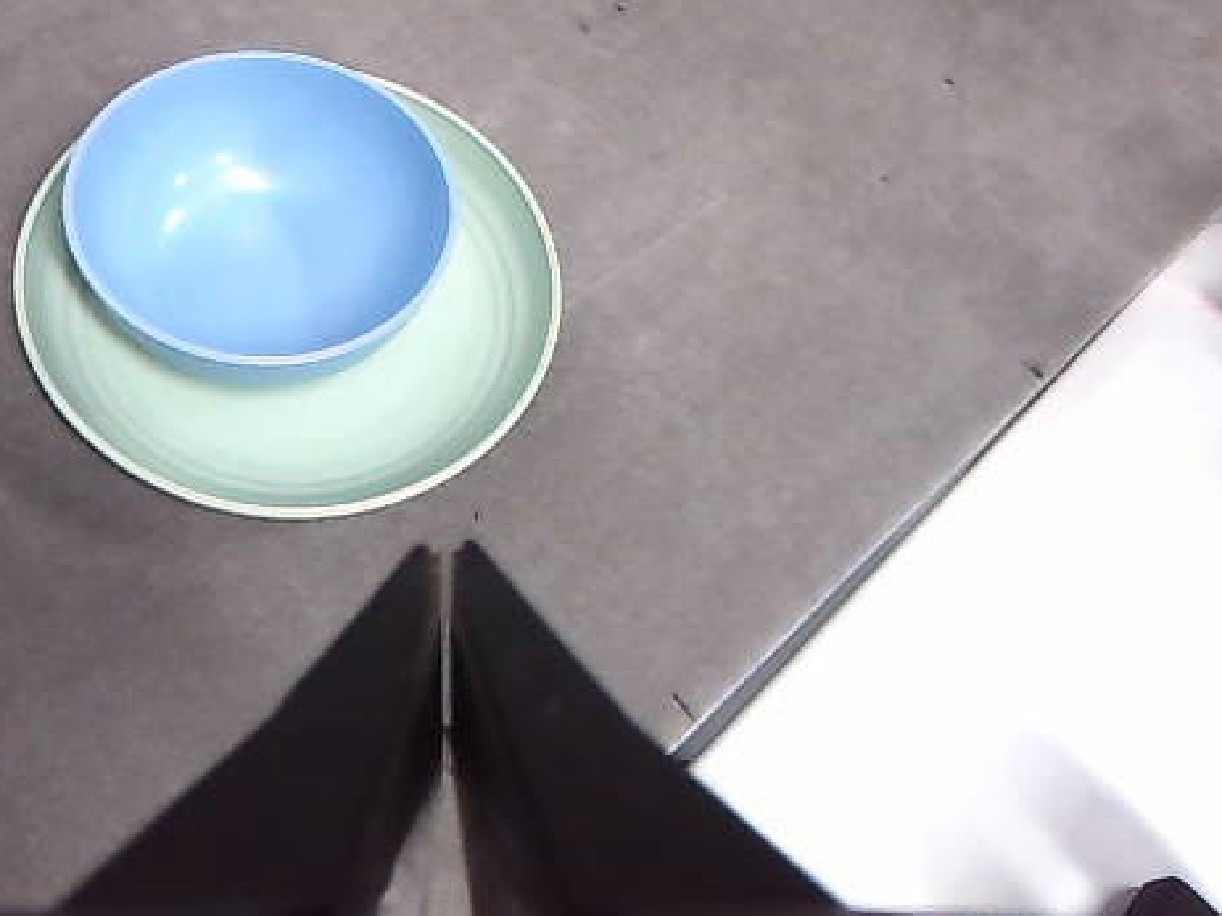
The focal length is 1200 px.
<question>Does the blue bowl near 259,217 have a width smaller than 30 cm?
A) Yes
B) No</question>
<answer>A</answer>
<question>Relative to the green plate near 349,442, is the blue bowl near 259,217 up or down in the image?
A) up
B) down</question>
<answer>A</answer>
